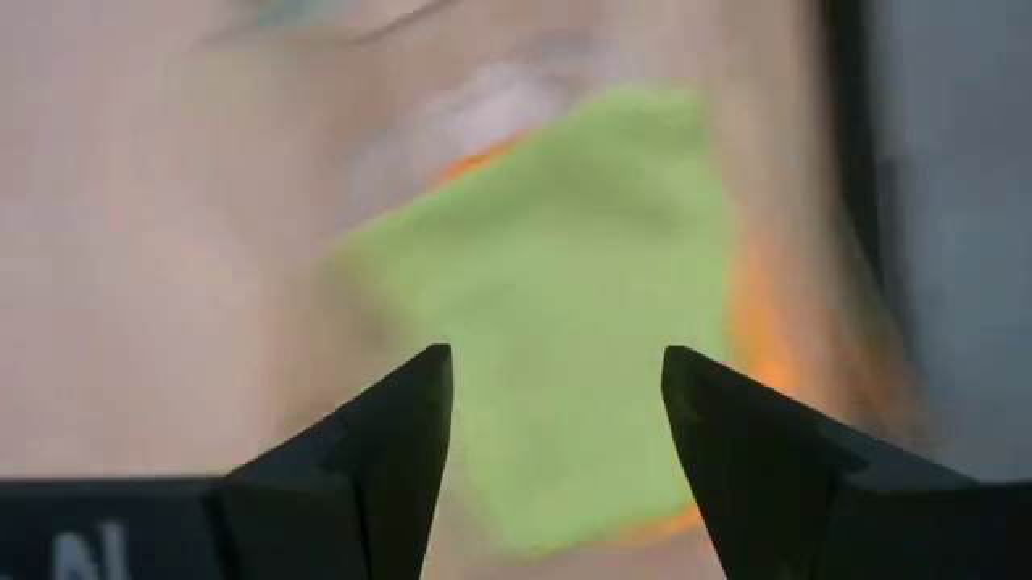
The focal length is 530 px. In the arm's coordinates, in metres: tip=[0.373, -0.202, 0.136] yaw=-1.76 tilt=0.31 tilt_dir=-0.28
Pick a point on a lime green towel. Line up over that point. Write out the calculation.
Lime green towel: at (550, 265)
Going straight down, the gripper lands at: (530, 313)
Gap right in the image ≈ 0.009 m
Gap up in the image ≈ 0.023 m
Image right, in the arm's axes = (cos(yaw), sin(yaw)) = (cos(-1.76), sin(-1.76)) = (-0.188, -0.982)
Image up, in the arm's axes = (-sin(yaw), cos(yaw)) = (0.982, -0.188)
Move = gap right × image right + gap up × image up = 0.009 × (-0.188, -0.982) + 0.023 × (0.982, -0.188) = (0.021, -0.013) m
Goal = tip + move = (0.373, -0.202) + (0.021, -0.013) = (0.394, -0.215) m
Length of the move = √(0.021² + (-0.013)²) = 0.025 m
Already lined up (within 0.02 m)? 0.025 ≥ 0.02, so no
